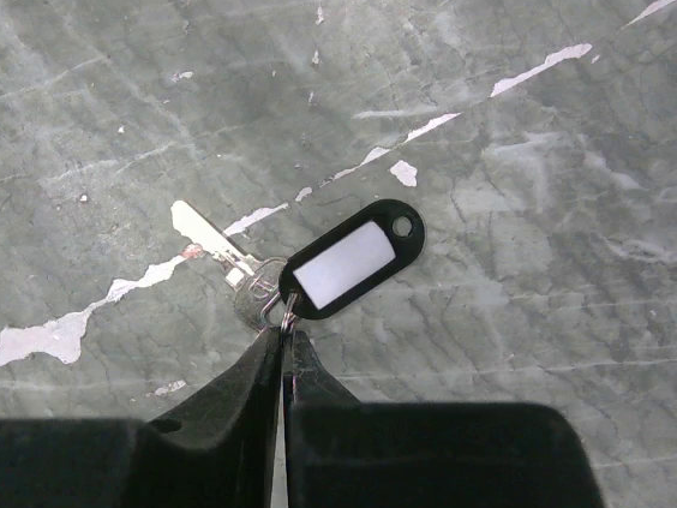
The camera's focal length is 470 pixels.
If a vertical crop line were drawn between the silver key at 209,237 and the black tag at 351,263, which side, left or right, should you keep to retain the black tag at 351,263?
Right

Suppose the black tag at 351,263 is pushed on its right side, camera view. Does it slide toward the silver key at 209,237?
Yes

